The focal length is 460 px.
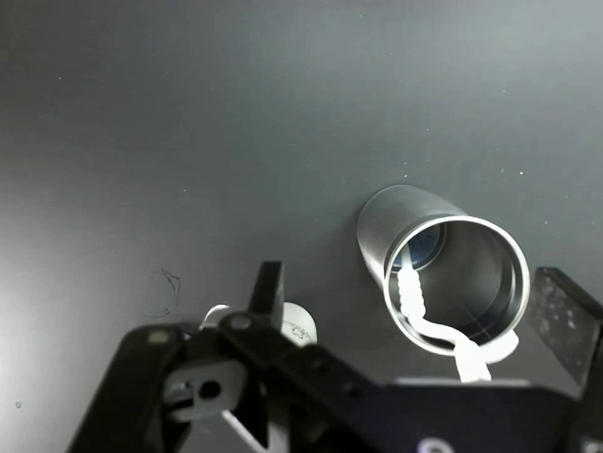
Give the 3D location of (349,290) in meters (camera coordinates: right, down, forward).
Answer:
(0.054, 0.072, 0.509)

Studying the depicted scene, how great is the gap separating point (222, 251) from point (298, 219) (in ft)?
0.30

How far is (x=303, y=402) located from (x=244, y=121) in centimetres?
43.2

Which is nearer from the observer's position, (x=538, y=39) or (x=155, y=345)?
(x=155, y=345)

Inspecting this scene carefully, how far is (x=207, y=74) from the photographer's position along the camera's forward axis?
1.593 ft

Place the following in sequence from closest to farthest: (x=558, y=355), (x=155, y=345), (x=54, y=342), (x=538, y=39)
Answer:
(x=155, y=345) < (x=558, y=355) < (x=538, y=39) < (x=54, y=342)

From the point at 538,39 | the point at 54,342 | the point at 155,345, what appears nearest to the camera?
the point at 155,345

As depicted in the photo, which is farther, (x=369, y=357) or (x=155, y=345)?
(x=369, y=357)

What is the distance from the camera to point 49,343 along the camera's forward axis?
544 millimetres

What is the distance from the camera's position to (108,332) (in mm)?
537

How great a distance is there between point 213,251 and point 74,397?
244 mm

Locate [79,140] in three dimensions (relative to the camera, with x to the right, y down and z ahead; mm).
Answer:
(-237, -92, 505)

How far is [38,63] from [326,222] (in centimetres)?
34.5

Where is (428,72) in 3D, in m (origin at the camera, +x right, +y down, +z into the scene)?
(0.130, -0.158, 0.469)

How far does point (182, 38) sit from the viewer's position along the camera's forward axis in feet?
1.58

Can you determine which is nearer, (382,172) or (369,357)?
(382,172)

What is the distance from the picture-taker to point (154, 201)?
1.671ft

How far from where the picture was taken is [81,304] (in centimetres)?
53.4

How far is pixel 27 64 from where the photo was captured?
499 millimetres

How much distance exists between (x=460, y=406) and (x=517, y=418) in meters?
0.01

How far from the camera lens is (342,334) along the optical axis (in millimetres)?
517

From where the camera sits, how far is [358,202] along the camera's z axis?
494mm

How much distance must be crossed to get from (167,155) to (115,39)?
0.419 feet
